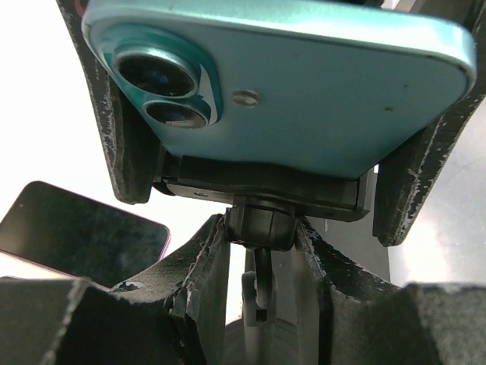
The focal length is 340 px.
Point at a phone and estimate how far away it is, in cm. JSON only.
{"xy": [294, 82], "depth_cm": 7.3}
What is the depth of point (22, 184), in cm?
33.3
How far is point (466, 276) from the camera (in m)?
0.36
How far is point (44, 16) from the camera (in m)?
0.42
